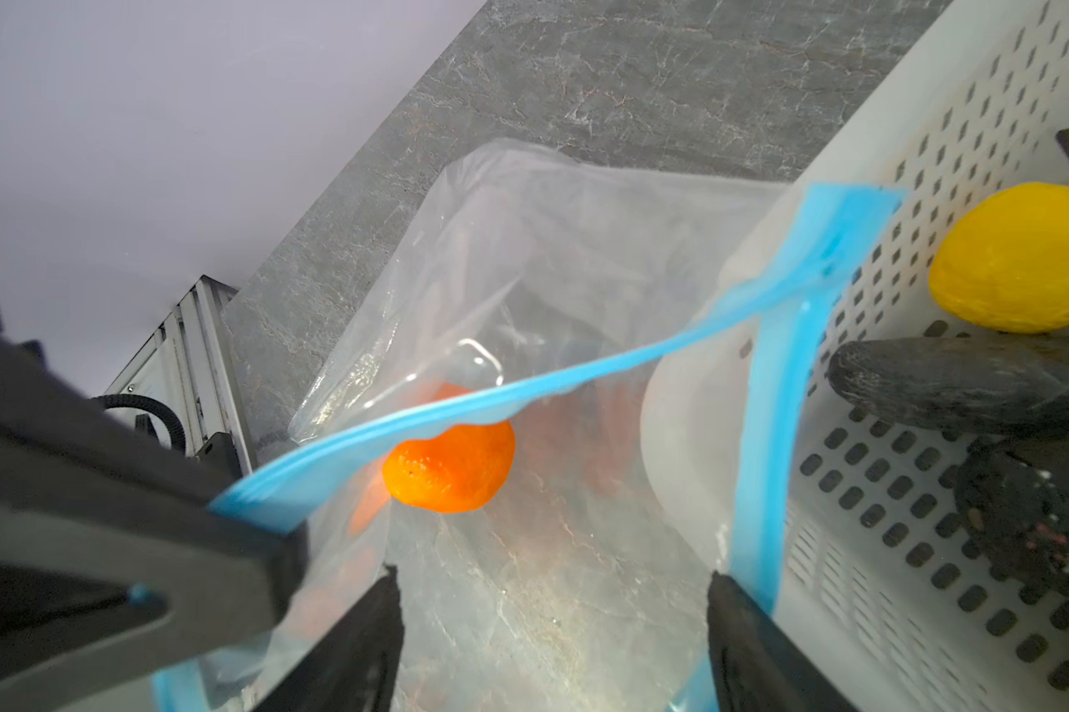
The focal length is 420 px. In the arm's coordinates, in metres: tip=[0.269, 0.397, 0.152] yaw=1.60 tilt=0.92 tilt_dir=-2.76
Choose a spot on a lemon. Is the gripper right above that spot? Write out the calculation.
Lemon: at (1039, 258)
Going straight down, the gripper lands at: (662, 563)
Error right in the picture ≈ 0.150 m
Error up in the picture ≈ 0.096 m
Picture right, in the arm's axes = (cos(yaw), sin(yaw)) = (cos(1.60), sin(1.60)) = (-0.029, 1.000)
Picture up, in the arm's axes = (-sin(yaw), cos(yaw)) = (-1.000, -0.029)
Move = error right · picture right + error up · picture up = 0.150 · (-0.029, 1.000) + 0.096 · (-1.000, -0.029) = (-0.100, 0.147) m
New position = tip + move = (0.269, 0.397) + (-0.100, 0.147) = (0.169, 0.544) m
Length of the move = √((-0.100)² + 0.147²) = 0.178 m
Lined up (within 0.02 m)? 0.178 ≥ 0.02, so no
